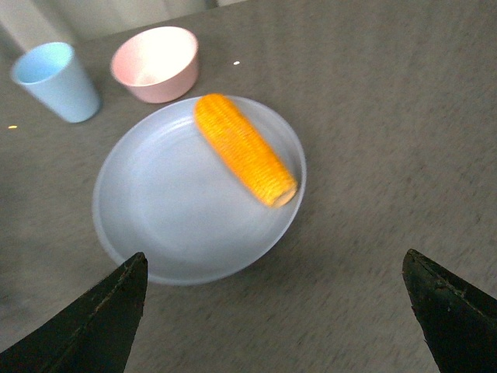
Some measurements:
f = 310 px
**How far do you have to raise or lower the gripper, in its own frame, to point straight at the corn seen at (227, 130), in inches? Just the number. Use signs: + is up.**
-1.5

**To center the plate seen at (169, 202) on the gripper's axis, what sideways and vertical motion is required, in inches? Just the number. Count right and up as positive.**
(-3.7, -4.4)

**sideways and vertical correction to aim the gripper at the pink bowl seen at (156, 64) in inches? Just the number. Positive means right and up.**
(-5.8, 0.1)

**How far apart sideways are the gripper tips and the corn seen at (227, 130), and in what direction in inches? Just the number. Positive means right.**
-1.2

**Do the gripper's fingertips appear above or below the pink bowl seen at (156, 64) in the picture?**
Below

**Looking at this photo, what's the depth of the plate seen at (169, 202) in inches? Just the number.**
13.3

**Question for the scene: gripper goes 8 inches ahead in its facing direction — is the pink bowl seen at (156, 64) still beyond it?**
Yes

